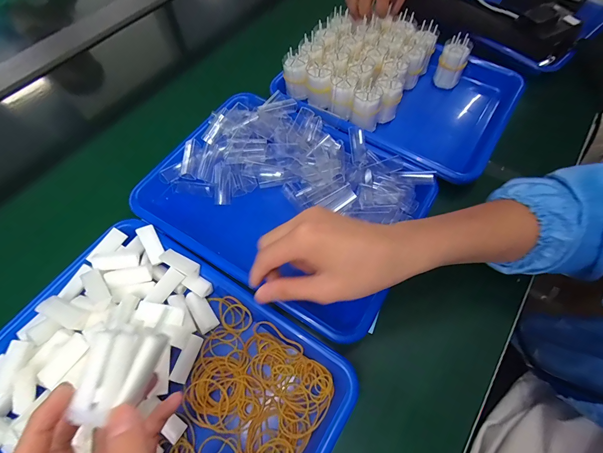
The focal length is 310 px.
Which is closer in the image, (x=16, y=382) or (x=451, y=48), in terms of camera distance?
(x=16, y=382)

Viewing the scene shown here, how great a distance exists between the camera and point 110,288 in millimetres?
330

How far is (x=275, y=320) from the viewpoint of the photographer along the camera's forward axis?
1.031 ft

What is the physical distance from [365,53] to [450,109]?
20.6 centimetres

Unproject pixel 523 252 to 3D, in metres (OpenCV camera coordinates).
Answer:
(0.203, 0.024, 0.280)

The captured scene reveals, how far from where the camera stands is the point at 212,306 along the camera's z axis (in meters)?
0.342

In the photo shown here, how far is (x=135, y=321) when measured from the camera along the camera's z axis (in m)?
0.299

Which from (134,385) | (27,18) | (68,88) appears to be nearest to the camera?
(134,385)

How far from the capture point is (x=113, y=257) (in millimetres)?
344

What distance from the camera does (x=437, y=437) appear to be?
36.0cm

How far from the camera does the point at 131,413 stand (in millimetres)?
184

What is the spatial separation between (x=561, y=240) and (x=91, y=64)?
6.054ft

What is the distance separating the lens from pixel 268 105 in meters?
0.436

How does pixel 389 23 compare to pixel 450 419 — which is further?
pixel 389 23

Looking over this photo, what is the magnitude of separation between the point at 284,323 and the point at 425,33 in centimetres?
47.2

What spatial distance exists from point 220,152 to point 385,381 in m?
0.374

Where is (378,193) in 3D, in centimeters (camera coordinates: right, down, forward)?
(9.7, -4.2, 38.8)

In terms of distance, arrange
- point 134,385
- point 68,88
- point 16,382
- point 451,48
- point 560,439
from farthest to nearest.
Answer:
1. point 68,88
2. point 451,48
3. point 560,439
4. point 16,382
5. point 134,385

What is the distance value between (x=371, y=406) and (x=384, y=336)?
85 millimetres

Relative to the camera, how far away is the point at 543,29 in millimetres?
510

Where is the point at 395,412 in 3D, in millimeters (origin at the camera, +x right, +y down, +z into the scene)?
(116, 231, 380)

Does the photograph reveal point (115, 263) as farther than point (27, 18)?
No

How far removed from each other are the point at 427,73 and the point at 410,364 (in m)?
0.468
